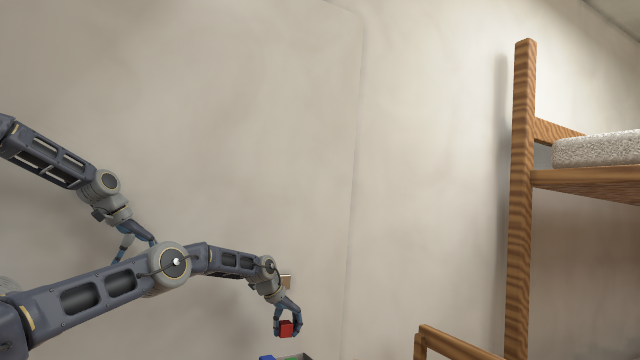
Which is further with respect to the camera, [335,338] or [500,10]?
[500,10]

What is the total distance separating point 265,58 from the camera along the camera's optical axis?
3.772 ft

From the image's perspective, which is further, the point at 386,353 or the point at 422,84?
the point at 422,84

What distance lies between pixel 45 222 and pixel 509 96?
6.780 feet

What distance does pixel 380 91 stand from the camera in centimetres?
141.2

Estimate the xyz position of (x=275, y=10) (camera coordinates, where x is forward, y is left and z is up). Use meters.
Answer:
(1.173, 0.153, 0.582)

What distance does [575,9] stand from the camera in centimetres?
225.8

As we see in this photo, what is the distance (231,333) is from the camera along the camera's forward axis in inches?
41.93

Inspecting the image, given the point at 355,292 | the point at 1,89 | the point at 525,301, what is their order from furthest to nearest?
the point at 525,301 → the point at 355,292 → the point at 1,89

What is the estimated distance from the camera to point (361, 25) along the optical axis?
53.35 inches

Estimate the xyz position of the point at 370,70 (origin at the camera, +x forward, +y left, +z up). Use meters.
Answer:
(1.390, -0.205, 0.445)

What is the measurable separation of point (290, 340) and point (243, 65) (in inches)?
36.68

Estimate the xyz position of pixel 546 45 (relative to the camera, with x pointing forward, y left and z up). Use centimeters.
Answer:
(206.5, -136.9, 81.3)

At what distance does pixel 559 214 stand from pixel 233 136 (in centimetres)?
202.5

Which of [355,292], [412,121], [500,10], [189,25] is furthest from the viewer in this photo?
[500,10]

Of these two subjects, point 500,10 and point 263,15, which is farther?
point 500,10

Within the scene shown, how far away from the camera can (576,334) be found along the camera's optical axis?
2.13 metres

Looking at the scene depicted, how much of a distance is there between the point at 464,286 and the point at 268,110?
123.6cm

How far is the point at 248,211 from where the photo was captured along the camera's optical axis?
43.47 inches

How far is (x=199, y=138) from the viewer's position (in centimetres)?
103.6

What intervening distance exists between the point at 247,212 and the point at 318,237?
28.0 centimetres

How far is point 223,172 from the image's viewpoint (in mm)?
1069

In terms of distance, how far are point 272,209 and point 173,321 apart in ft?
1.43
